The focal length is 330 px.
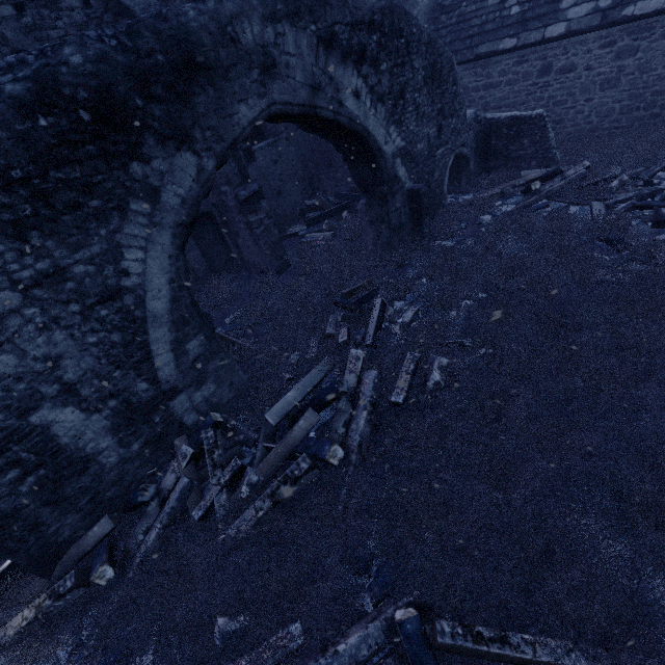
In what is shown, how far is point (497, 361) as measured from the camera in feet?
15.3

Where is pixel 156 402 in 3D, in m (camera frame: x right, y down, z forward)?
(-2.31, 0.92, 4.37)

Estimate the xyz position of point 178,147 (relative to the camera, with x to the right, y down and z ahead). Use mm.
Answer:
(-1731, -2081, 3730)

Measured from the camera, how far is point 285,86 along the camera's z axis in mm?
4461

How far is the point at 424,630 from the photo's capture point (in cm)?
265

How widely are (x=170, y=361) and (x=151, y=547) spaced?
2.19 meters

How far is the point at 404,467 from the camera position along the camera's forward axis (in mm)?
4035

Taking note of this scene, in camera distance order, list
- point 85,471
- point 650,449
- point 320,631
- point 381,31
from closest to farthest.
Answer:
point 320,631, point 650,449, point 85,471, point 381,31

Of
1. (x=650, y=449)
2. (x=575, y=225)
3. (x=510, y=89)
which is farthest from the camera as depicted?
(x=510, y=89)

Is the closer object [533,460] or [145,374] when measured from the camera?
[533,460]

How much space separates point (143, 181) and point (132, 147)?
32 cm

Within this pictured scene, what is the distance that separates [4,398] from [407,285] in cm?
586

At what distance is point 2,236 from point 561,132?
43.3 ft

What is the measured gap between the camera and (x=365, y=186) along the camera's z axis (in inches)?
274

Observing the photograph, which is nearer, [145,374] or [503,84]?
[145,374]

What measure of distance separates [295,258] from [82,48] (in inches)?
231

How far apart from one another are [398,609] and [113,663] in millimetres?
2924

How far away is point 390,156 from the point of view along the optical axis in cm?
646

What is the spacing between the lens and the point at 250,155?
911 cm

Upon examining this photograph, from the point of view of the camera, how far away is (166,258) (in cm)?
398

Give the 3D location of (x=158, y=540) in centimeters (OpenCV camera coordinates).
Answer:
(-206, 247, 394)

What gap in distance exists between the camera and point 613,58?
853cm

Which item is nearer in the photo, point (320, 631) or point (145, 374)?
point (320, 631)
